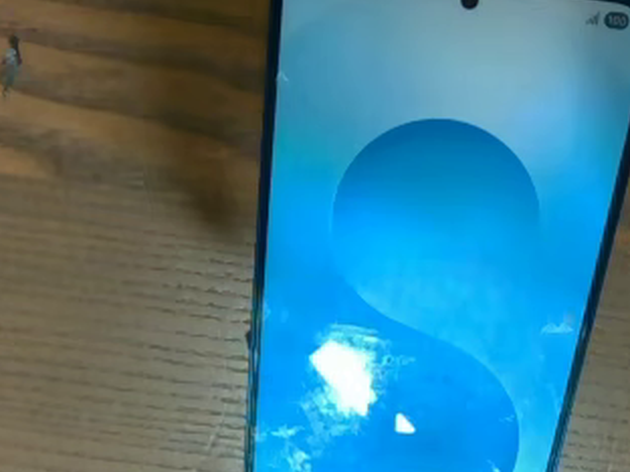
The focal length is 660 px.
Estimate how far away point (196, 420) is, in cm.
16.5
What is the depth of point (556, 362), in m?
0.149
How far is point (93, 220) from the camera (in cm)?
14.7
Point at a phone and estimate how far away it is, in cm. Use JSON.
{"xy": [457, 79], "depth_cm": 12.8}
